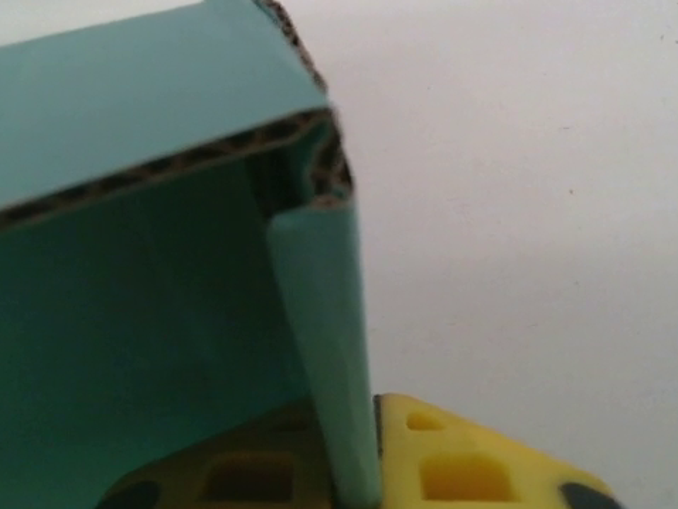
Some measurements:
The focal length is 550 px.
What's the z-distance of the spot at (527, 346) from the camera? Looks like 13.9 cm.
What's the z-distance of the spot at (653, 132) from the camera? Looks like 16.9 cm.
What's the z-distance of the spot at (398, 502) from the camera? Looks like 6.3 cm.
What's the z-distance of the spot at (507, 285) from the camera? Looks like 14.6 cm.
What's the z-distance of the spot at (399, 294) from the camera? Looks like 14.4 cm.
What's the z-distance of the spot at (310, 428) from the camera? Looks like 8.1 cm.
